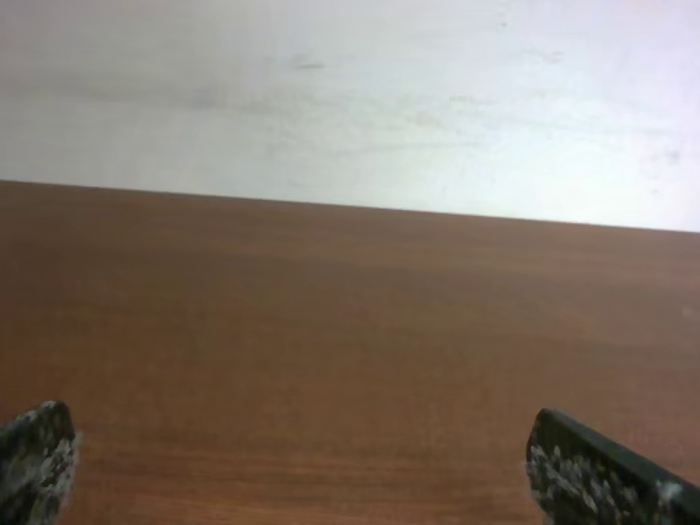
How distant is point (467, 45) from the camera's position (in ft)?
1.765

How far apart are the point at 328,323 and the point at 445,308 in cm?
11.3

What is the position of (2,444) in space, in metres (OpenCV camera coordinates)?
(-0.053, 0.028, 0.068)

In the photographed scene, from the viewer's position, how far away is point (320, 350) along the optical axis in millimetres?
375

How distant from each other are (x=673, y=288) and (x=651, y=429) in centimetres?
23.8

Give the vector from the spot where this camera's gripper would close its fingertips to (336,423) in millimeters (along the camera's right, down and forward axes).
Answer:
(-1, 73, 219)

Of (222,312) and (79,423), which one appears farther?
(222,312)

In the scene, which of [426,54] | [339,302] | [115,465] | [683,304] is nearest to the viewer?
[115,465]

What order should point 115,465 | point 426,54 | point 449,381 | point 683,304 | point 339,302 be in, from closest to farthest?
1. point 115,465
2. point 449,381
3. point 339,302
4. point 683,304
5. point 426,54

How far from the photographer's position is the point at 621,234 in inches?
24.75

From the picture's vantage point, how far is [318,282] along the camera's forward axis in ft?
1.509

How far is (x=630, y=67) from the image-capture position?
553 millimetres

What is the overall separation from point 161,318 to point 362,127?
335 millimetres

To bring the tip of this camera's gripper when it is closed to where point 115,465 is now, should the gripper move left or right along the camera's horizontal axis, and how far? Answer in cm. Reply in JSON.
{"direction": "left", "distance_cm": 12.8}

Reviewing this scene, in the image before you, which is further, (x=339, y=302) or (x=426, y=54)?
(x=426, y=54)

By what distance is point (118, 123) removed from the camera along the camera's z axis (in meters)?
0.573

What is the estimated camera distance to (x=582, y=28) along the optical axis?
0.532m

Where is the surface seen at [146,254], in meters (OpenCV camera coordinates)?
(-0.211, -0.008, 0.475)

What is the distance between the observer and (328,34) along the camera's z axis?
52.9cm

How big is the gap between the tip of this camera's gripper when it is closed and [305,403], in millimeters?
241

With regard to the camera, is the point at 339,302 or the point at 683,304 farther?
the point at 683,304

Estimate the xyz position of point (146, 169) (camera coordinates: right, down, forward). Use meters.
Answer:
(-0.269, -0.122, 0.604)

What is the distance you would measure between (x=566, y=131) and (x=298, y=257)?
1.176ft

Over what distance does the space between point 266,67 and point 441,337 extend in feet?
1.202

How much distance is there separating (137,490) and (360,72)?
47.5cm

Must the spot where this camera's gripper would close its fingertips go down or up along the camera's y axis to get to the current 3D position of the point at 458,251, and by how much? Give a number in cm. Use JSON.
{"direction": "up", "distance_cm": 4.6}

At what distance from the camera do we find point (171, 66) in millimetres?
542
